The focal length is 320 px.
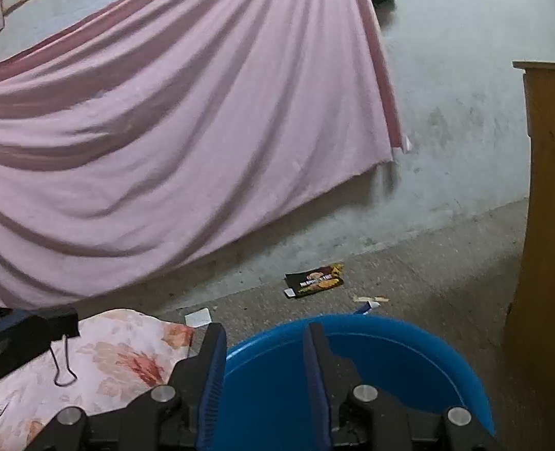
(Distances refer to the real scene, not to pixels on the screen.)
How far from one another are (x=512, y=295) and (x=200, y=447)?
3.768 ft

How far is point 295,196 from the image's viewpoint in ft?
3.532

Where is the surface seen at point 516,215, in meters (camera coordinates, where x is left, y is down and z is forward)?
(-1.231, -0.086, 1.285)

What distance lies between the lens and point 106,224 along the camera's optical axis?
37.89 inches

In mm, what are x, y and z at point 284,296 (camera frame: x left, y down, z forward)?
(-29, 264, 1163)

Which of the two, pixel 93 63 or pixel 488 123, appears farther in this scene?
pixel 488 123

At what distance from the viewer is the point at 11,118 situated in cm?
78.4

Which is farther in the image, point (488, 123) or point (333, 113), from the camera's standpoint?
point (488, 123)

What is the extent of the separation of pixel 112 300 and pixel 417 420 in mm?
1312

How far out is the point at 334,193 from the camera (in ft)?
3.907

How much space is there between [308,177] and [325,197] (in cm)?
15.7

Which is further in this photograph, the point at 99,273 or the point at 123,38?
the point at 99,273

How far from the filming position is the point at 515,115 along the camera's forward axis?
1.226 meters

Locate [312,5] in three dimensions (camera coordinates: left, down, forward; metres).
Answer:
(-0.129, -0.757, 0.887)

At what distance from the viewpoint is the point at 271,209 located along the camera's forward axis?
3.502 ft

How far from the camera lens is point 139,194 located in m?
0.978

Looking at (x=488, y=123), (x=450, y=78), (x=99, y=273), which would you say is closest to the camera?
(x=99, y=273)

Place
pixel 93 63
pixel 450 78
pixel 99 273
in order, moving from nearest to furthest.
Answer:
pixel 93 63 → pixel 99 273 → pixel 450 78

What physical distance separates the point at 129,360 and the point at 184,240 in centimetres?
75.7

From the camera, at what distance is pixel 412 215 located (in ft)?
4.253

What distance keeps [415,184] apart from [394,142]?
0.936ft

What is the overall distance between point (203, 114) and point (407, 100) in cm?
78.0

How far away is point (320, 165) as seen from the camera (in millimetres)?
1060
